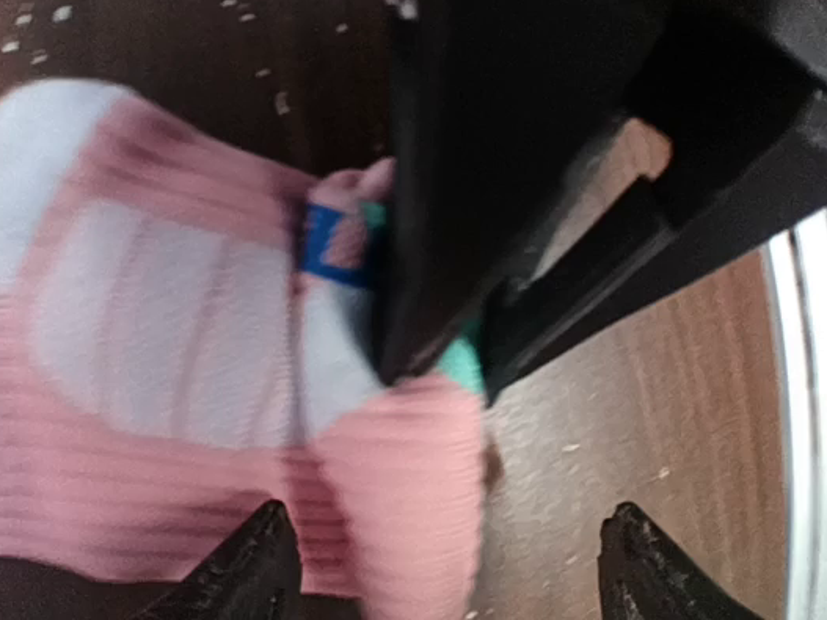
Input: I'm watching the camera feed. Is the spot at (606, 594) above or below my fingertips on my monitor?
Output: below
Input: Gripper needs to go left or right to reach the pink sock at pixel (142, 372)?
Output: left
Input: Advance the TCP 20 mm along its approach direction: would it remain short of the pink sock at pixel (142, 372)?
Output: no
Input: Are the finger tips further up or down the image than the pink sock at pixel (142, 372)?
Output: down
